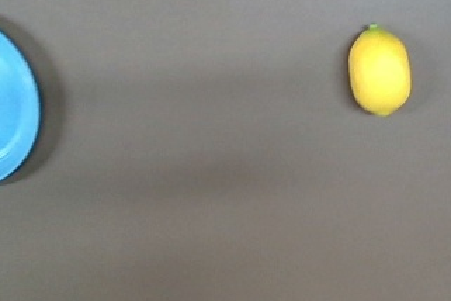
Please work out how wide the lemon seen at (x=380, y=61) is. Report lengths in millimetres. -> Around 58 mm
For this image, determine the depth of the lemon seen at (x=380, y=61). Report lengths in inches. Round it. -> Around 20 in
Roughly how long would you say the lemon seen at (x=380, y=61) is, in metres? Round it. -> Around 0.09 m
